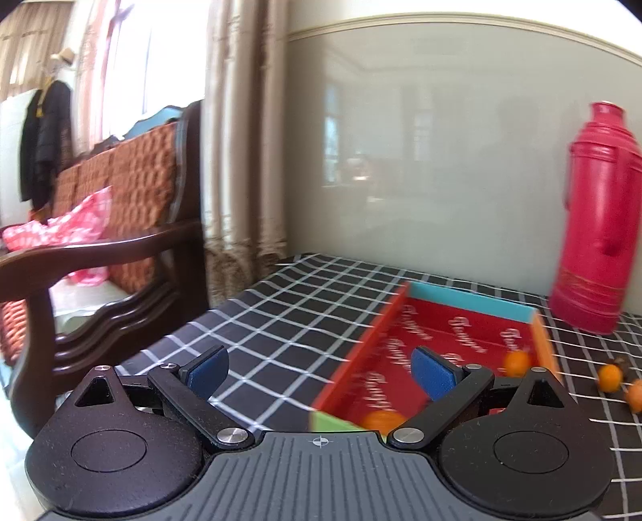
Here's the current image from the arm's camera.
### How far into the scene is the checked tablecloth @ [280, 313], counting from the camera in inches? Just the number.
15.4

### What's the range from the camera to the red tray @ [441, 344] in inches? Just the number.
12.6

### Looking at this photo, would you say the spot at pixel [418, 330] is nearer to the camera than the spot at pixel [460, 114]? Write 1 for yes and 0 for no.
1

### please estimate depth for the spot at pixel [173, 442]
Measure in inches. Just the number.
2.1

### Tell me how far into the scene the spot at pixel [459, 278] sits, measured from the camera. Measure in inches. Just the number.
20.5

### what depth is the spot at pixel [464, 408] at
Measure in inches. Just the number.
2.7

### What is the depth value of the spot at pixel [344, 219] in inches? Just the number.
24.9

